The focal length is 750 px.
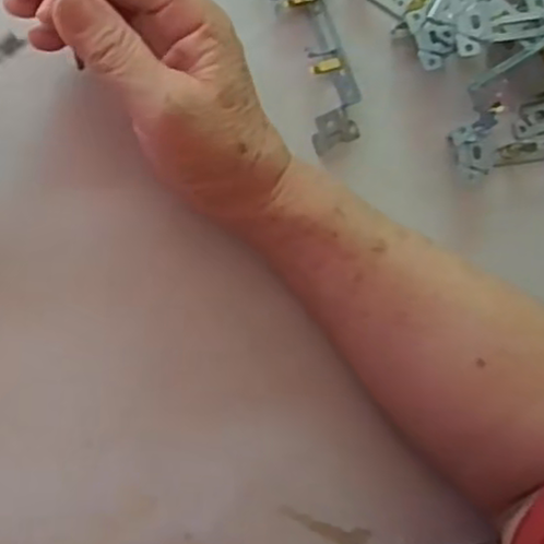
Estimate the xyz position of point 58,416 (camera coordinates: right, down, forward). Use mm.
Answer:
(-108, 72, 374)

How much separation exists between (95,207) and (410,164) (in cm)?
17.5

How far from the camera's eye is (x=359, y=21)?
1.365 feet

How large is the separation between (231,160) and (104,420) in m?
0.154

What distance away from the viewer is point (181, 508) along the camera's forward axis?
15.55 inches

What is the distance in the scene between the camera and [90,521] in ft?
1.248

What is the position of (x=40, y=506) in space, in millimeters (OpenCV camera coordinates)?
(-115, 115, 373)

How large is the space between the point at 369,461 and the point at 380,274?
0.114 m

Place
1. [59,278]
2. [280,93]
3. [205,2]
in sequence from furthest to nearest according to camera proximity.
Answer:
[280,93]
[59,278]
[205,2]

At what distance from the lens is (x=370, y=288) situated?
1.165ft

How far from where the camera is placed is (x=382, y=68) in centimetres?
42.1

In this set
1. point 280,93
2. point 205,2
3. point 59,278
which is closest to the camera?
point 205,2

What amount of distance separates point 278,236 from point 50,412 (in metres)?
0.144

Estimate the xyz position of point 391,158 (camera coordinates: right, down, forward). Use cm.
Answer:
(6.4, -6.3, 42.1)

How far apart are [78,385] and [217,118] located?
157mm

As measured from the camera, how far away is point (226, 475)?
1.313ft

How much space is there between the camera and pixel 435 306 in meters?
0.357

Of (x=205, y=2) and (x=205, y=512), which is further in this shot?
(x=205, y=512)

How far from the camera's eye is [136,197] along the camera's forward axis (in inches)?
14.73

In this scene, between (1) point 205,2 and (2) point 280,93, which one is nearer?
(1) point 205,2

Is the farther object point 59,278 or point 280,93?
point 280,93

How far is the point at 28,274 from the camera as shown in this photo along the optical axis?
364 mm

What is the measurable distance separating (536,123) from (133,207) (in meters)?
0.233
